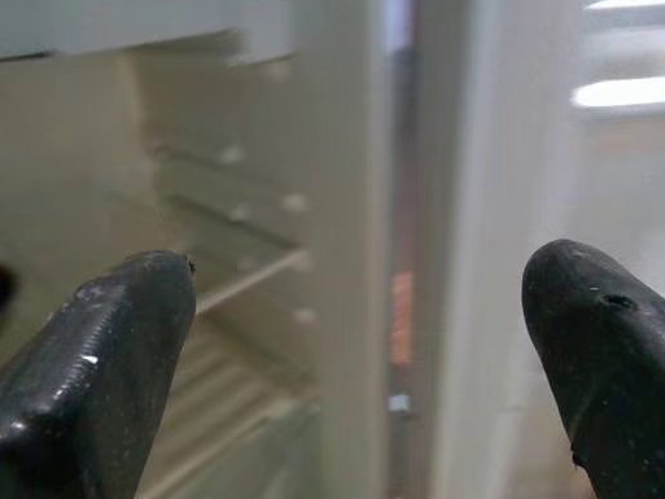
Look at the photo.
Input: Identify whichever of the spot at pixel (336, 380) and the spot at pixel (96, 5) lies farther from the camera.
Output: the spot at pixel (336, 380)
Input: What is the distance between the camera and the spot at pixel (589, 22)?
Output: approx. 26.3 centimetres
Input: How far away from the viewer does the spot at pixel (22, 56) sit?
Output: approx. 28.6 centimetres
Input: What's the camera depth reading for the spot at pixel (471, 249)?
Output: approx. 38.2 centimetres
Input: Out of the spot at pixel (291, 300) and the spot at pixel (390, 140), which is closer in?
Output: the spot at pixel (390, 140)
Input: Measure the spot at pixel (589, 22) to the spot at pixel (471, 249), straight line.
Output: approx. 16.7 centimetres
